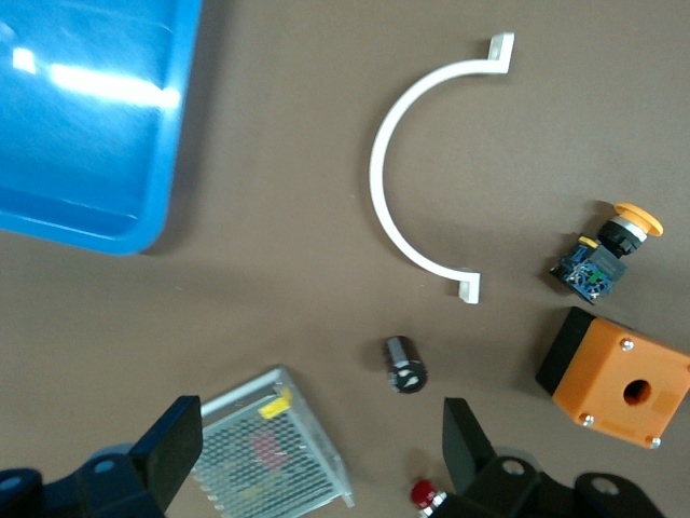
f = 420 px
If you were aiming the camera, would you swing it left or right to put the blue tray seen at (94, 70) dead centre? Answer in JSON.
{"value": "left"}

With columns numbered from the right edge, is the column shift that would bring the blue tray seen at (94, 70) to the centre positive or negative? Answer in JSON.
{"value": "negative"}

